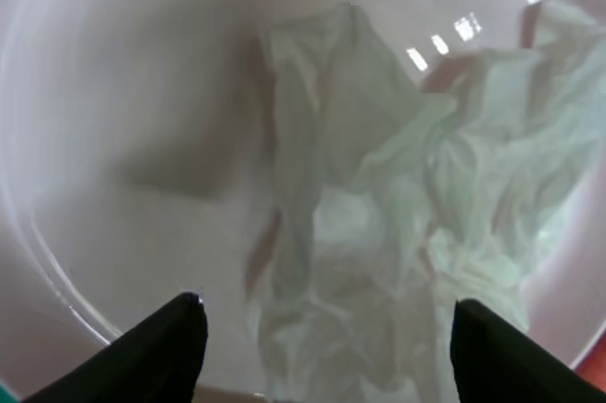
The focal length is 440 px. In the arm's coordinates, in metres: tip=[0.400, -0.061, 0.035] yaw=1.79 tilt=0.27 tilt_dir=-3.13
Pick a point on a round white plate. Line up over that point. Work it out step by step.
Round white plate: pixel (101, 94)
Going straight down, the gripper lands at: (322, 272)
Error right in the image ≈ -0.059 m
Error up in the image ≈ 0.047 m
Image right, in the arm's axes = (cos(yaw), sin(yaw)) = (cos(1.79), sin(1.79)) = (-0.217, 0.976)
Image up, in the arm's axes = (-sin(yaw), cos(yaw)) = (-0.976, -0.217)
Move = error right · image right + error up · image up = -0.059 · (-0.217, 0.976) + 0.047 · (-0.976, -0.217) = (-0.033, -0.068) m
Target = tip + move = (0.400, -0.061) + (-0.033, -0.068) = (0.367, -0.129) m
Length of the move = √((-0.033)² + (-0.068)²) = 0.076 m
Lined up before moving (within 0.02 m)? 0.076 ≥ 0.02, so no
